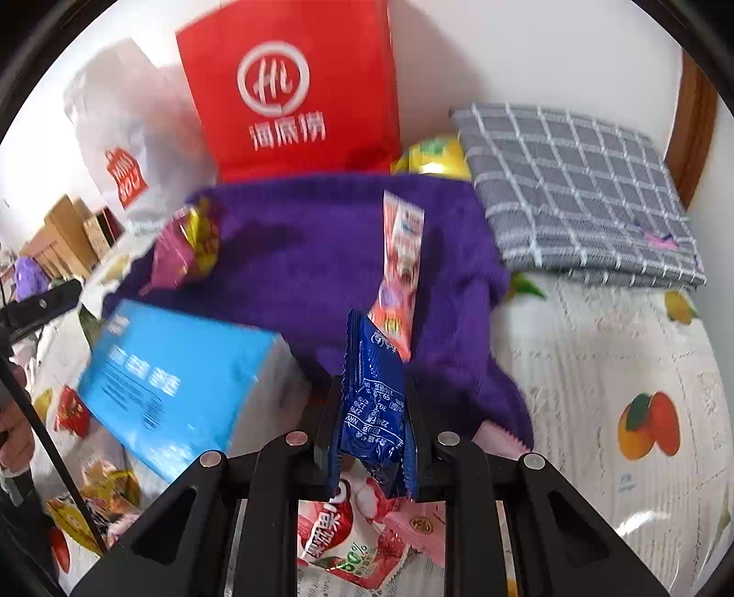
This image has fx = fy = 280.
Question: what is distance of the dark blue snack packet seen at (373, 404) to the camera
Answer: 92 millimeters

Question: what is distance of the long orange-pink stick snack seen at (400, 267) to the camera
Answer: 180 millimeters

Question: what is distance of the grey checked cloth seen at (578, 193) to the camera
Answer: 215 millimeters

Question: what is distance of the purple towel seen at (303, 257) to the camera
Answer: 238 millimeters

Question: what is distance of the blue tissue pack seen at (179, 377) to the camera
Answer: 106 millimeters

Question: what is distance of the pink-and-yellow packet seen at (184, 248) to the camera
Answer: 196 millimeters

